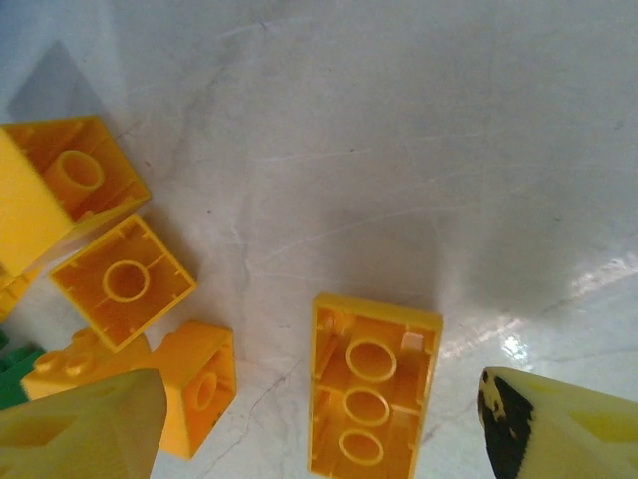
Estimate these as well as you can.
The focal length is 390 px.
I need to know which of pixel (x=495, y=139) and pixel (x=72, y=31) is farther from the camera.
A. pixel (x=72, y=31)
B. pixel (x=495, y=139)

A.

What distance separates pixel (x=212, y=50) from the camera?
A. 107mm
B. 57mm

A.

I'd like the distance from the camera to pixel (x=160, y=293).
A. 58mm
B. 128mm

B.

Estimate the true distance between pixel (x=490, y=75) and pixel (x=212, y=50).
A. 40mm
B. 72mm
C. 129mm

B.

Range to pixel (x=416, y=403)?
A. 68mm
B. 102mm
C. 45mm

B.

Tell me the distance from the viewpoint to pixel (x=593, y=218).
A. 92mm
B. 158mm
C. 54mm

A.

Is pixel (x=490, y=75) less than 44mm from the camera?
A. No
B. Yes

A.

